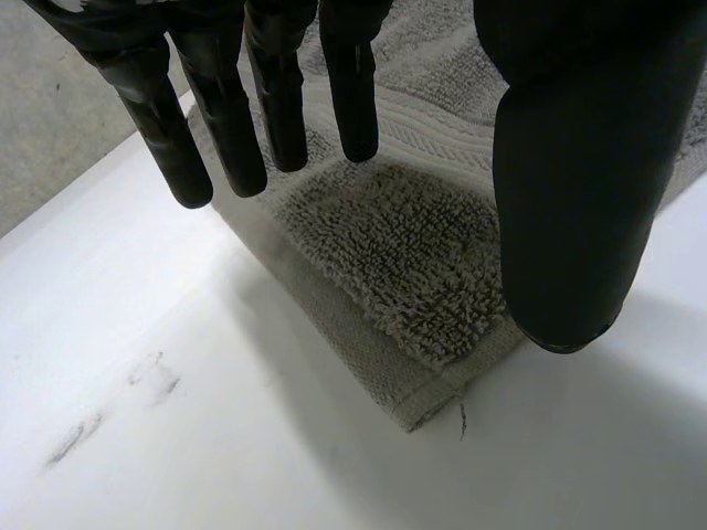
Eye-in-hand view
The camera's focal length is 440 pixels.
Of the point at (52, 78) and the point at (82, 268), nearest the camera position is the point at (82, 268).
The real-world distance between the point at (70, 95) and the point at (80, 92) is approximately 13 mm.
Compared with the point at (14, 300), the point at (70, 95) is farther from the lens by 267 mm.
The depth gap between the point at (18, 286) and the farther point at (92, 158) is 285 mm.
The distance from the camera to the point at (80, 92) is 595 mm.
